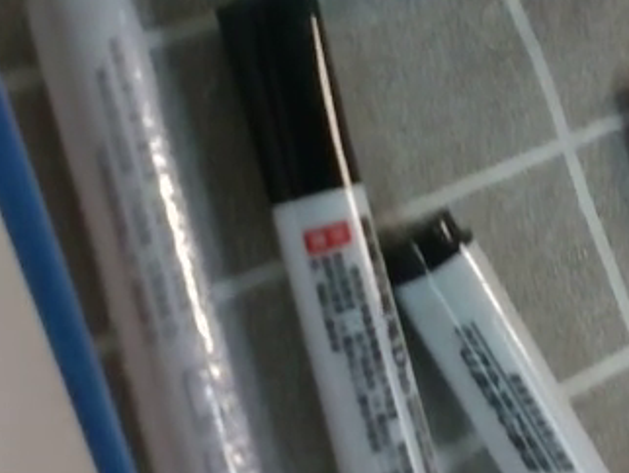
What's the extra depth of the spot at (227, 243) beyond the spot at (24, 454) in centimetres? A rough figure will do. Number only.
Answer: 6
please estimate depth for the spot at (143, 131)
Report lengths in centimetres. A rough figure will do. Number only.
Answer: 17
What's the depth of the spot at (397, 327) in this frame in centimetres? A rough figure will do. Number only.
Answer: 18
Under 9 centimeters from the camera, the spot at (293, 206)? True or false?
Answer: false
